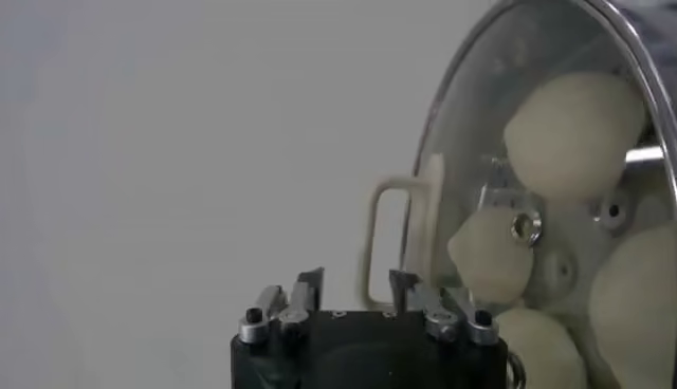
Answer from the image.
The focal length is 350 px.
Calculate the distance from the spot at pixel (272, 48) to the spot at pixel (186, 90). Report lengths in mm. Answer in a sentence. The spot at pixel (272, 48) and the spot at pixel (186, 90) are 138 mm apart.
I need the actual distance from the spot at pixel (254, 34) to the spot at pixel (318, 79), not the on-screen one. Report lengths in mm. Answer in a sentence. The distance separating the spot at pixel (254, 34) and the spot at pixel (318, 79) is roughly 115 mm.
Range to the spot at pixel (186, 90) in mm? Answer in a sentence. From where the picture was taken, the spot at pixel (186, 90) is about 497 mm away.
